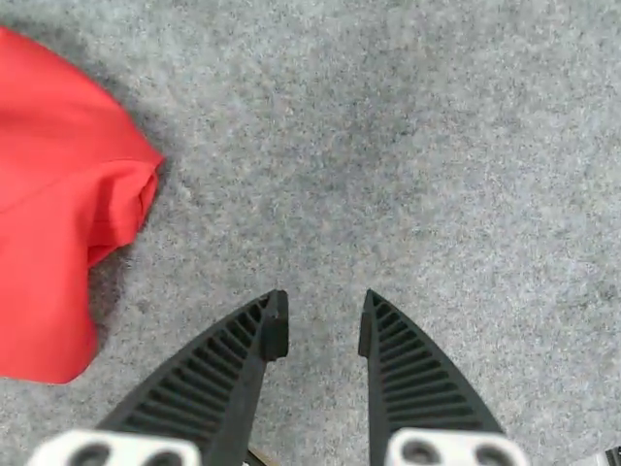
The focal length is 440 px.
The range from the camera to pixel (551, 191) is 280 millimetres.
The range from the camera to pixel (121, 309) is 240 millimetres.
The range from the camera to pixel (214, 87) is 247 millimetres.
The range from the camera to pixel (266, 19) is 252 millimetres.
The range from the camera to pixel (7, 383) is 231 millimetres.
